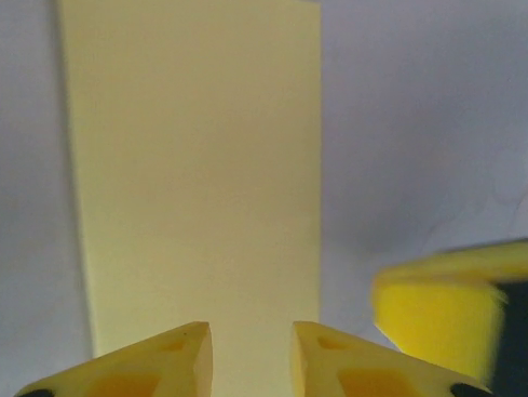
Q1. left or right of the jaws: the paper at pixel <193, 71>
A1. left

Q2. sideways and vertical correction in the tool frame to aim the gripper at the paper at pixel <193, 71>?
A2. 18 mm to the left / 46 mm up

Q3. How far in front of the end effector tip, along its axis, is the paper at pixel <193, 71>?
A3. roughly 65 mm

